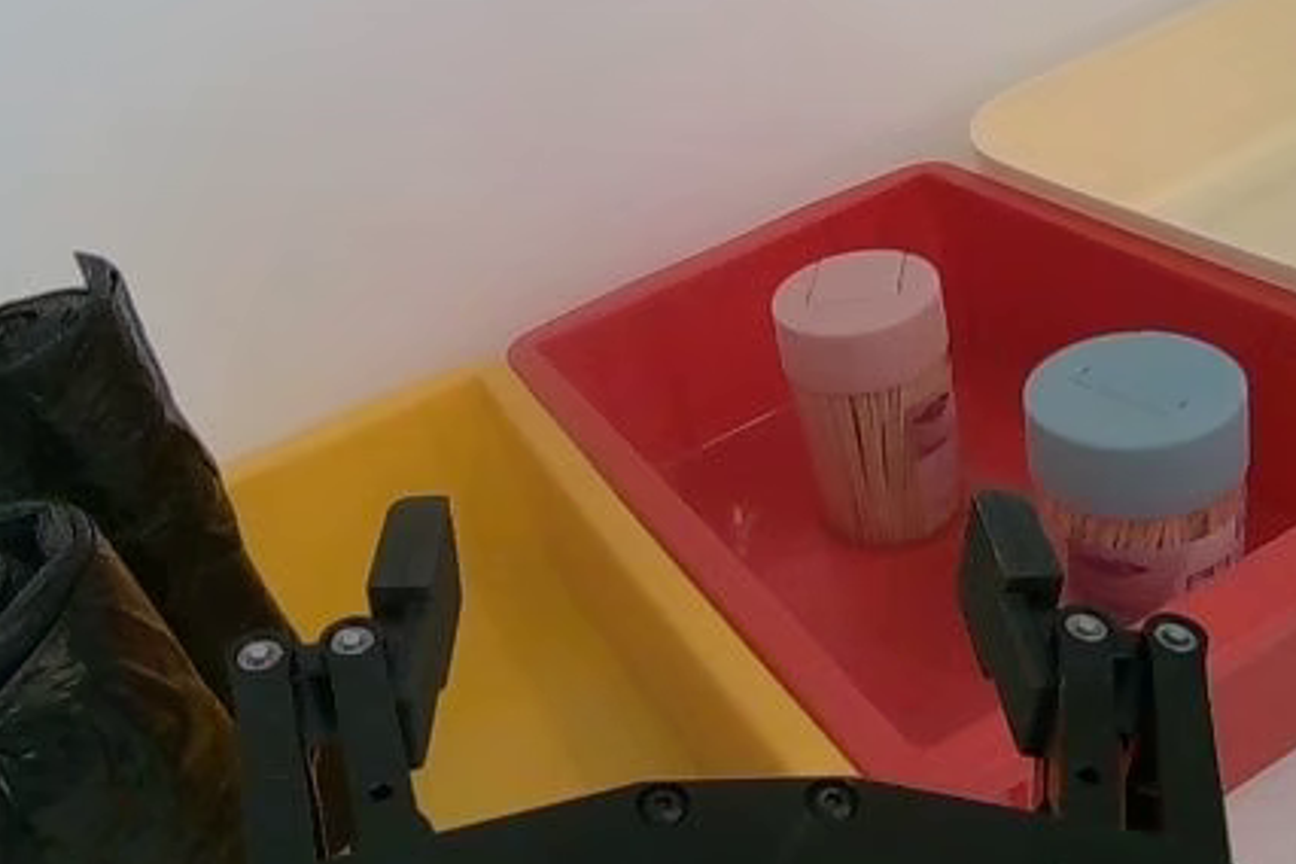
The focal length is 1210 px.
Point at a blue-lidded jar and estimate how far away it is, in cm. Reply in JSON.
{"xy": [1133, 463], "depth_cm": 26.4}
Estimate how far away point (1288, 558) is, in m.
0.247
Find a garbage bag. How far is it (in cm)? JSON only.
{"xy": [34, 752], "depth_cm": 16.3}
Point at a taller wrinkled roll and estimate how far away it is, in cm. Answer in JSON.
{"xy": [80, 448], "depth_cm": 24.6}
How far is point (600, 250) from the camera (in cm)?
47.8
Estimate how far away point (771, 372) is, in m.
0.447
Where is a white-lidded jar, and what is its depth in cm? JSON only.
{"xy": [871, 393], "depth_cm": 34.7}
